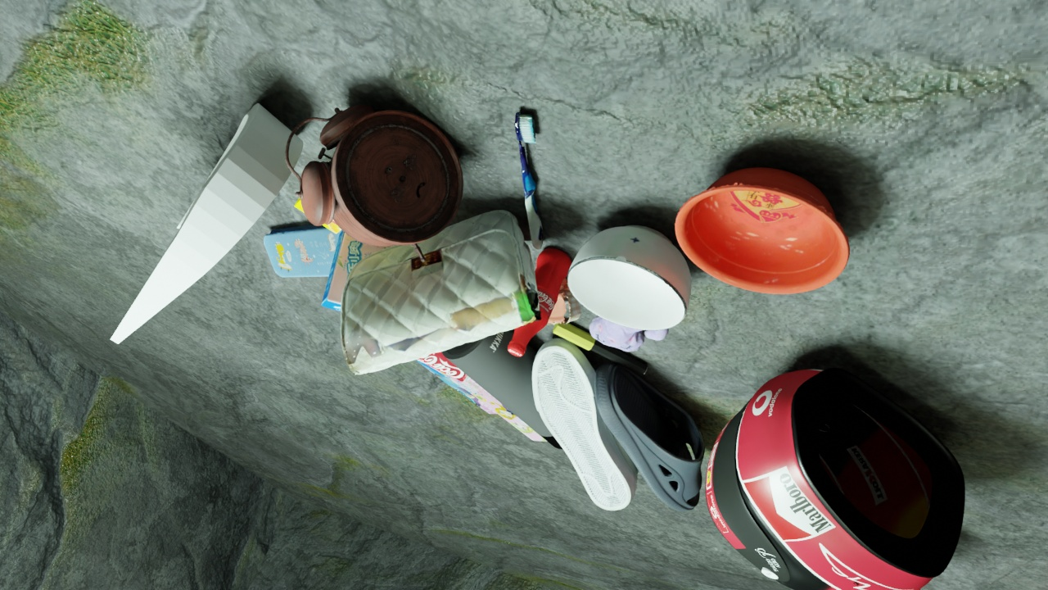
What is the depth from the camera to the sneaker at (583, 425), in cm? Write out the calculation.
Edge pixels: (546, 341), (617, 510)
Real size across the line of sight: about 23.8 cm
Size in the image = sqrt((617 - 546)^2 + (510 - 341)^2) = 183 px
Focal length: about 750 px
Depth = focal length * real size / size in the image = 750 * 23.8 / 183 = 97.5 cm
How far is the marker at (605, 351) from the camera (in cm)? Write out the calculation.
Edge pixels: (555, 324), (647, 371)
Real size across the line of sight: about 12.5 cm
Size in the image = sqrt((647 - 555)^2 + (371 - 324)^2) = 103 px
Depth = focal length * real size / size in the image = 750 * 12.5 / 103 = 91.0 cm
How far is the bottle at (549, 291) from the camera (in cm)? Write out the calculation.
Edge pixels: (558, 247), (522, 356)
Real size across the line of sight: about 11.6 cm
Size in the image = sqrt((558 - 522)^2 + (356 - 247)^2) = 115 px
Depth = focal length * real size / size in the image = 750 * 11.6 / 115 = 75.7 cm
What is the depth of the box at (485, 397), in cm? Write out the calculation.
Edge pixels: (428, 357), (537, 441)
Real size across the line of sight: about 21.8 cm
Size in the image = sqrt((537 - 428)^2 + (441 - 357)^2) = 138 px
Depth = focal length * real size / size in the image = 750 * 21.8 / 138 = 118.5 cm
